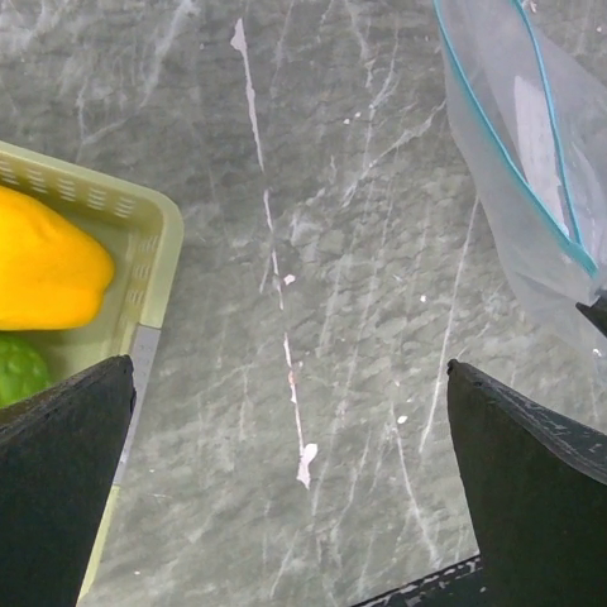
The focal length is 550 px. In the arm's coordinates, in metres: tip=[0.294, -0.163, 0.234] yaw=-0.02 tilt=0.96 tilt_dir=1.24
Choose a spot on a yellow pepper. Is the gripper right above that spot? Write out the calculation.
Yellow pepper: at (18, 272)
Going straight down, the gripper lands at: (161, 334)
Gap right in the picture ≈ -0.078 m
Gap up in the picture ≈ 0.033 m
Picture right, in the arm's axes = (cos(yaw), sin(yaw)) = (cos(-0.02), sin(-0.02)) = (1.000, -0.020)
Picture up, in the arm's axes = (-sin(yaw), cos(yaw)) = (0.020, 1.000)
Move = gap right × picture right + gap up × picture up = -0.078 × (1.000, -0.020) + 0.033 × (0.020, 1.000) = (-0.077, 0.035) m
Goal = tip + move = (0.294, -0.163) + (-0.077, 0.035) = (0.217, -0.128) m
Length of the move = √((-0.077)² + 0.035²) = 0.085 m
Lined up (within 0.02 m)? 0.085 ≥ 0.02, so no
